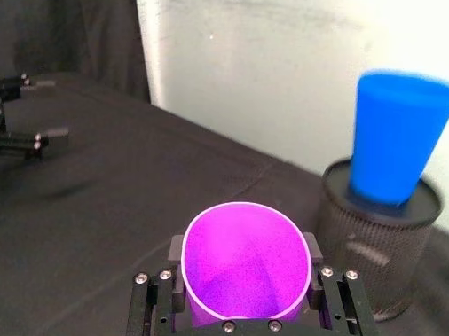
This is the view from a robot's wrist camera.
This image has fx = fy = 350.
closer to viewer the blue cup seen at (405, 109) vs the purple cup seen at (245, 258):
The purple cup.
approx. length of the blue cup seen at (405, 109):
96 mm.
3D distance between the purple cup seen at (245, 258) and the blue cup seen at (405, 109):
131 mm.
